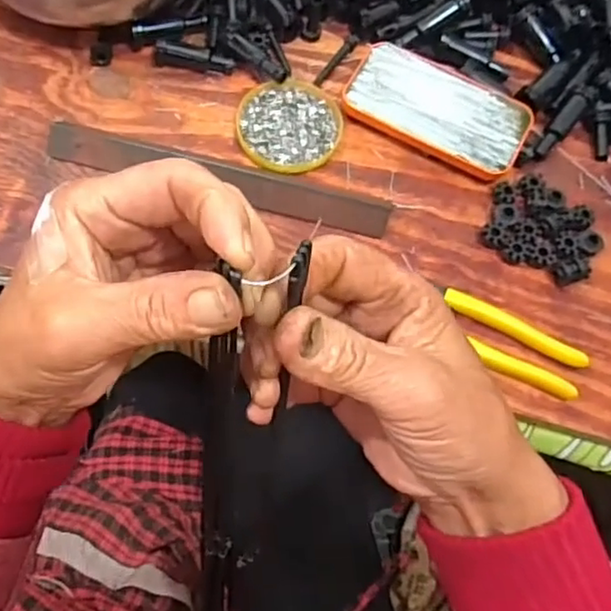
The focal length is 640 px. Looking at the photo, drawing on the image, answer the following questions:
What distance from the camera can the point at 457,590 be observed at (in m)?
0.306

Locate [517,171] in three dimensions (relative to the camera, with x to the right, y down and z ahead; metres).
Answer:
(0.166, -0.109, 0.541)

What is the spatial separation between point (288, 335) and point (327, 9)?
45.3 centimetres

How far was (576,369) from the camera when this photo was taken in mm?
483

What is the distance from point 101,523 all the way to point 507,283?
1.211 ft

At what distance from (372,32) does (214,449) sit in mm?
387

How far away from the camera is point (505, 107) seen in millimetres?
541

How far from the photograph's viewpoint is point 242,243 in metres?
0.201

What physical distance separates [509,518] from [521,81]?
42.4 centimetres

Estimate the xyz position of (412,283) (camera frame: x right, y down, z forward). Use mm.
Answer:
(40, -9, 261)

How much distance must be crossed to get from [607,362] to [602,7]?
1.025ft

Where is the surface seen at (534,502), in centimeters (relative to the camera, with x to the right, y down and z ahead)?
(8.8, 7.8, 26.9)

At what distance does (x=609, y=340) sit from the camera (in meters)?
0.502

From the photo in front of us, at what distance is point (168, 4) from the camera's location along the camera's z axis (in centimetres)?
53.5

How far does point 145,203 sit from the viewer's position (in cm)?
21.7

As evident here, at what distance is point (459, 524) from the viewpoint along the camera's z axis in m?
0.284

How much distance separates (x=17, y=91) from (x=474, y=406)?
0.452 m

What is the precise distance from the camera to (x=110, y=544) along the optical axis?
0.500 metres
